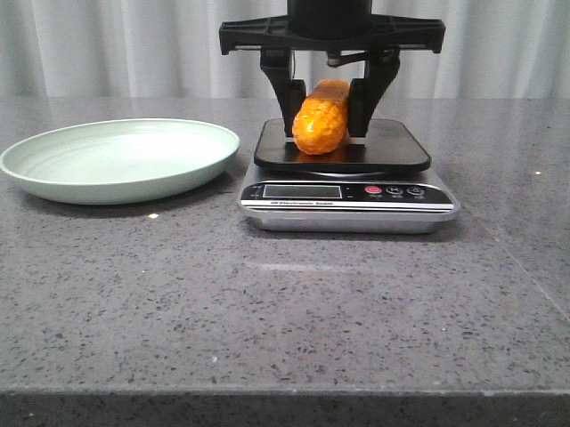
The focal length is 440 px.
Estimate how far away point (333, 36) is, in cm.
30.0
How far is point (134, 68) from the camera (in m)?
0.747
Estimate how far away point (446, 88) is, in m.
0.756
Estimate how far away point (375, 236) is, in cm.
28.9
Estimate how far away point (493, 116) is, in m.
0.829
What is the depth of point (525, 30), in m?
0.736
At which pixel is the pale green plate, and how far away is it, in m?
(73, 165), 0.425 m
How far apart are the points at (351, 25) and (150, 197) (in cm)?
18.6
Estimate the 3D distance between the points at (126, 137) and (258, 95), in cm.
40.8
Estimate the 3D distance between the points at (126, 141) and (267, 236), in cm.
25.6
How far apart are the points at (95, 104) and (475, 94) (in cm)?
70.5
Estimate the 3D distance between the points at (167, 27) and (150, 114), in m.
0.154
